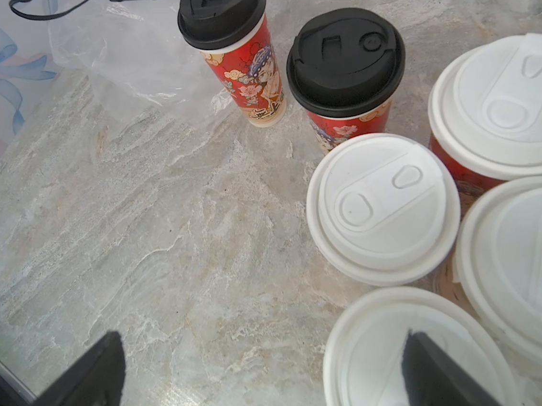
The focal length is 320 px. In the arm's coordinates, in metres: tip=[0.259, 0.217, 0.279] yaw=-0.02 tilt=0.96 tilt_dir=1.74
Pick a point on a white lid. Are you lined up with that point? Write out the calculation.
White lid: pixel (381, 193)
Where the gripper would land, going straight down: (342, 346)
Error right in the picture ≈ 0.044 m
Error up in the picture ≈ 0.075 m
Picture right, in the arm's axes = (cos(yaw), sin(yaw)) = (cos(-0.02), sin(-0.02)) = (1.000, -0.020)
Picture up, in the arm's axes = (-sin(yaw), cos(yaw)) = (0.020, 1.000)
Move = error right × picture right + error up × picture up = 0.044 × (1.000, -0.020) + 0.075 × (0.020, 1.000) = (0.045, 0.074) m
Goal = tip + move = (0.259, 0.217) + (0.045, 0.074) = (0.304, 0.291) m
Distance to move = √(0.045² + 0.074²) = 0.087 m
Lined up (within 0.02 m)? 0.087 ≥ 0.02, so no
